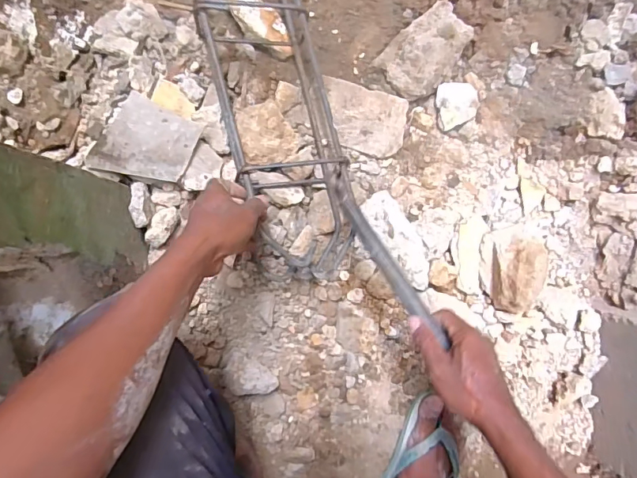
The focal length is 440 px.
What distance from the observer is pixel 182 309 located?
0.393 meters

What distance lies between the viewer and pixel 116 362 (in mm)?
321

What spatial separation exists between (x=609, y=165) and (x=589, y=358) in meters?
0.284

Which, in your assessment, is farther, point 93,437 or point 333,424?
point 333,424

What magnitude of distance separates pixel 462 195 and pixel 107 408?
55.4 cm

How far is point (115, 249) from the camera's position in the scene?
1.687 feet

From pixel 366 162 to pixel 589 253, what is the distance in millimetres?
370

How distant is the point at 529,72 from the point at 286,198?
1.277ft

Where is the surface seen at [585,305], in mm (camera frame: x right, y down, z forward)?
(402, 100, 667)

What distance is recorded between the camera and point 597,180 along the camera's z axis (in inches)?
25.22

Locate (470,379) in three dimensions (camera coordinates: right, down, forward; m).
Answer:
(0.153, 0.141, 0.444)

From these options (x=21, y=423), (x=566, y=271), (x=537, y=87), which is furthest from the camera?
(x=566, y=271)

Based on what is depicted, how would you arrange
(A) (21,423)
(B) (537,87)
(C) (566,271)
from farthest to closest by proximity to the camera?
(C) (566,271), (B) (537,87), (A) (21,423)

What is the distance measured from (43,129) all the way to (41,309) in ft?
0.904

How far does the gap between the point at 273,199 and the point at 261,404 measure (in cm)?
32.1

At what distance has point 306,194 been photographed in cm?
64.9

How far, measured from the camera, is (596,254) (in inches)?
26.37

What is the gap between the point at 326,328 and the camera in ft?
2.258

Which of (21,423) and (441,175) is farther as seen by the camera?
(441,175)

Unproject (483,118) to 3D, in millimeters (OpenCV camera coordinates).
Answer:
(239, -175, 642)

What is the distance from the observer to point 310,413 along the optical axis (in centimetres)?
69.4

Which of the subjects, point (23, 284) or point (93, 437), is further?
point (23, 284)

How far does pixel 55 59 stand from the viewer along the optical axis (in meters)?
0.677
